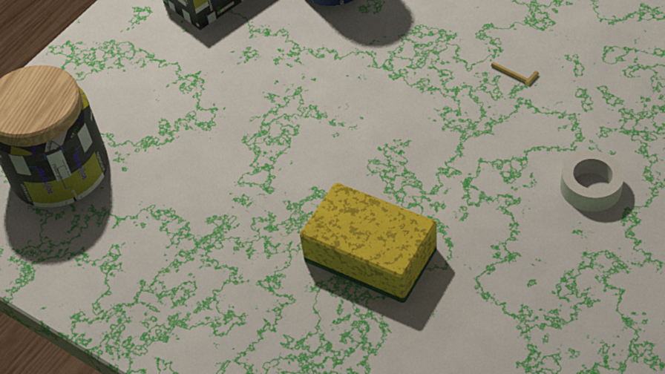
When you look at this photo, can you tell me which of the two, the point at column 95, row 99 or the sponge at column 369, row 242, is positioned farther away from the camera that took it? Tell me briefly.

The point at column 95, row 99 is further away.

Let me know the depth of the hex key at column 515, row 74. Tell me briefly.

Estimated at 1013 millimeters.

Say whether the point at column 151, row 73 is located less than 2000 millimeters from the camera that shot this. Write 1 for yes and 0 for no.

1

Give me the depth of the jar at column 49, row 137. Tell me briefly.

The camera is 899 millimeters from the jar at column 49, row 137.

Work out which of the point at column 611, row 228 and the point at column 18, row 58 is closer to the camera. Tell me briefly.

The point at column 611, row 228, by the look of it.

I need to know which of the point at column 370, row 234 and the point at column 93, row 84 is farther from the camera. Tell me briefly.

The point at column 93, row 84 sits farther back.

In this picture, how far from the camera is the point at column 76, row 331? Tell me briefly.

884 millimeters from the camera.

